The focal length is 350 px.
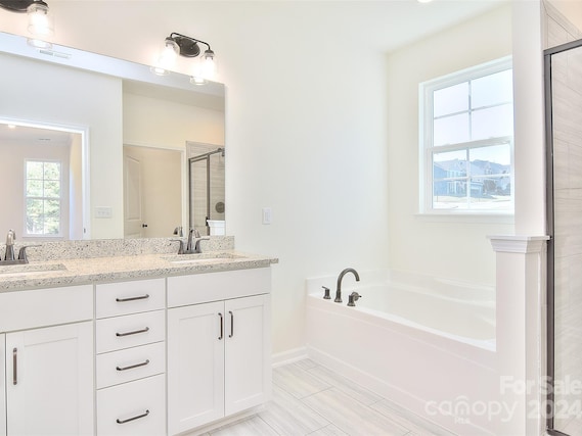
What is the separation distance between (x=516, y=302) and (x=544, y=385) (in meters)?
0.47

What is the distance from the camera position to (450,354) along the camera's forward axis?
72.4 inches

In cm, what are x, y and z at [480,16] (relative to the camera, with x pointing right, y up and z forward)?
(143, 152, 269)

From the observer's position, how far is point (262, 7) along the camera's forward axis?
2488 mm

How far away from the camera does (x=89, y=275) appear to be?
4.60ft

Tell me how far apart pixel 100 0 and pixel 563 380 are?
10.5 ft

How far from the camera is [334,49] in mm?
2934

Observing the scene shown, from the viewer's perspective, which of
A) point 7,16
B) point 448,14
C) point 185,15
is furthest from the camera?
point 448,14

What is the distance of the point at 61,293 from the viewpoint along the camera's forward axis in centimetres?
136

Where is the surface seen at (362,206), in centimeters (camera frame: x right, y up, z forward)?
(64, 10, 316)

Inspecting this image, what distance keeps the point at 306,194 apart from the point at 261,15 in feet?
4.45

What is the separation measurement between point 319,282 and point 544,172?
1662 mm

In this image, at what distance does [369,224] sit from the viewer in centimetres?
322

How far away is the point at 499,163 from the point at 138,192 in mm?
2555

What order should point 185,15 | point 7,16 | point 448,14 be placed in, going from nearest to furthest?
point 7,16 < point 185,15 < point 448,14

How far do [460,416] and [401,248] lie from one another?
166cm

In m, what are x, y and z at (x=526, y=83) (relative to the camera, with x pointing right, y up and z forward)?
(1.17, 0.67, 1.79)

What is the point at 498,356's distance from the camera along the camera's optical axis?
1659 millimetres

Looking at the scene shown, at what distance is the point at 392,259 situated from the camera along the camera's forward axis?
11.0ft

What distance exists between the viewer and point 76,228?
73.7 inches

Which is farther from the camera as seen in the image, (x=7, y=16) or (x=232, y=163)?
(x=232, y=163)

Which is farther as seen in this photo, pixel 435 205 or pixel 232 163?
pixel 435 205

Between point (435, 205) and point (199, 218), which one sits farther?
point (435, 205)
